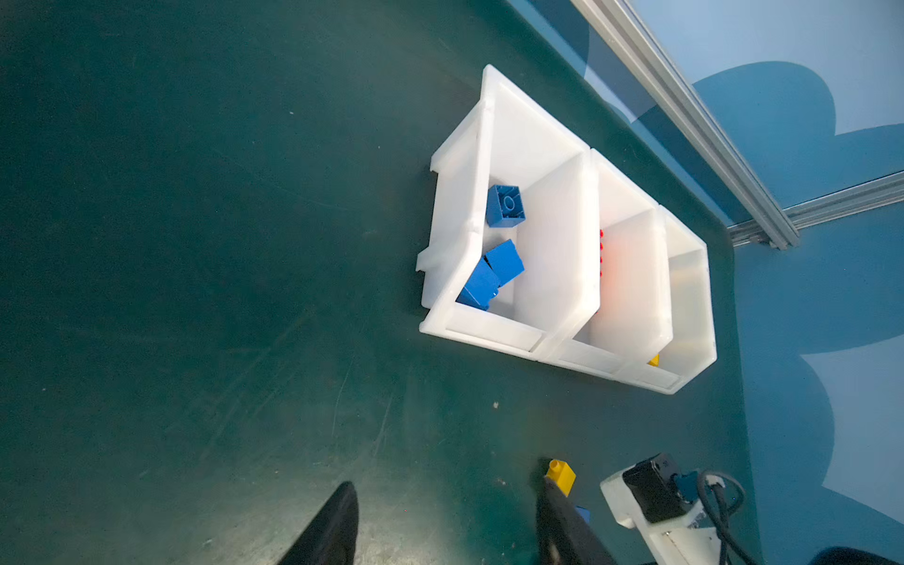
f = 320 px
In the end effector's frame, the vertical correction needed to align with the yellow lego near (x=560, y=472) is 0.173 m down.
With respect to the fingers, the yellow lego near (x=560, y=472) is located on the right.
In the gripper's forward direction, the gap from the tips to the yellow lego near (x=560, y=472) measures 0.132 m.
